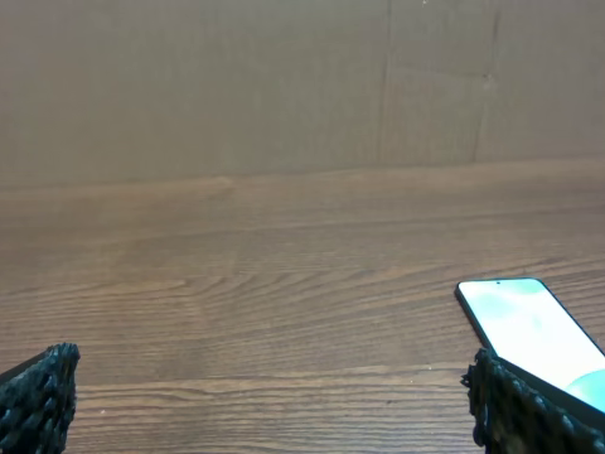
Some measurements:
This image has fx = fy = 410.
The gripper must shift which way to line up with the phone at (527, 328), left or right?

right

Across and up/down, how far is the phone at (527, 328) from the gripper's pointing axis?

right: 0.191 metres and down: 0.136 metres

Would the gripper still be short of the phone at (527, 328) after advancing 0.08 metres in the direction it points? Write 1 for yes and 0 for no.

1

